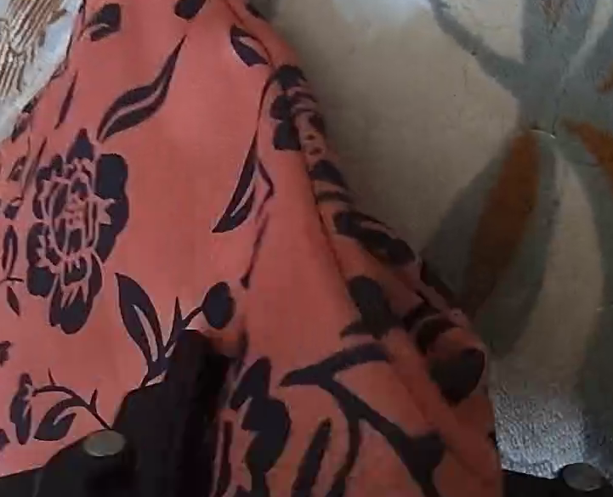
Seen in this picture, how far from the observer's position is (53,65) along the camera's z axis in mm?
272

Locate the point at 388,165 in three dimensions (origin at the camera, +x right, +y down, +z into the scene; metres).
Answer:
(0.021, -0.021, 0.130)

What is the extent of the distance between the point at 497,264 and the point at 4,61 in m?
0.385

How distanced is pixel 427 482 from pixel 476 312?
0.170ft

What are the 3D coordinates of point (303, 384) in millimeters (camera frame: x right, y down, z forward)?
(0, 22, 82)

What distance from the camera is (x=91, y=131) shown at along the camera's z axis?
0.177 metres

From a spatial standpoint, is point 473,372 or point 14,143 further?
point 14,143

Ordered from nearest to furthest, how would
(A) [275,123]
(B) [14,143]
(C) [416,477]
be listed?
(C) [416,477] → (A) [275,123] → (B) [14,143]

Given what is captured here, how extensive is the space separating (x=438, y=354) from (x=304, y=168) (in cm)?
4.8

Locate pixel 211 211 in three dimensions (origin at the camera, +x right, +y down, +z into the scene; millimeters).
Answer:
(-24, -9, 131)

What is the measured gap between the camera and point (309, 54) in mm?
154

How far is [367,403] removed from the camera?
2.85 inches

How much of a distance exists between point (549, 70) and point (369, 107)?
50mm

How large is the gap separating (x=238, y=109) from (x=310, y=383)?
7.7cm

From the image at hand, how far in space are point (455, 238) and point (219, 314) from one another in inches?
2.26

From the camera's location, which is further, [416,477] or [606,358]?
[606,358]

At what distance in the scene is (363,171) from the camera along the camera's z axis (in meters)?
0.134

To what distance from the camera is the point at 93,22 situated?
190 mm

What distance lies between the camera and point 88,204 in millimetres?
171

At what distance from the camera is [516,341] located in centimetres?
10.3

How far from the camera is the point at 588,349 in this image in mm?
93

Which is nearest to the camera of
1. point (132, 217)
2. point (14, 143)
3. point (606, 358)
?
point (606, 358)

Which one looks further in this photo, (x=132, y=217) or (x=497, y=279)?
(x=132, y=217)
